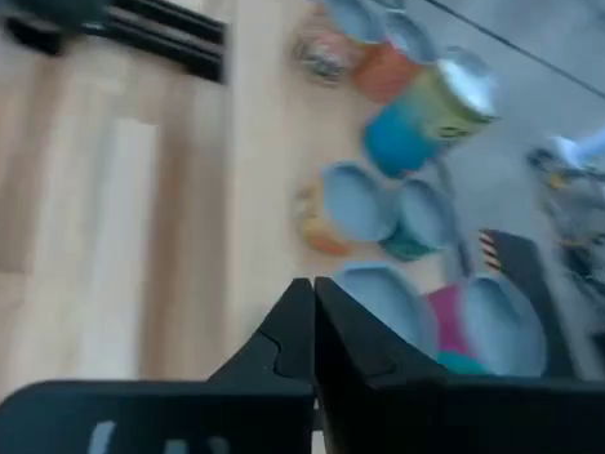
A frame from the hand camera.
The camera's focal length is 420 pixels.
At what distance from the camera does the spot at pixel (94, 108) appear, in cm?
41.1 cm
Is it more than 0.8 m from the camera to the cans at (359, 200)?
no
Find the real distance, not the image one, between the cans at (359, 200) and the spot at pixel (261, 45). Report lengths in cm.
16.3 cm
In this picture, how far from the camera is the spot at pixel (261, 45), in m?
0.359 m
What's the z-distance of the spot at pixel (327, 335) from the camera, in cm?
8.1 cm
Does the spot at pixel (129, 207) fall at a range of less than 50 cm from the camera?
yes
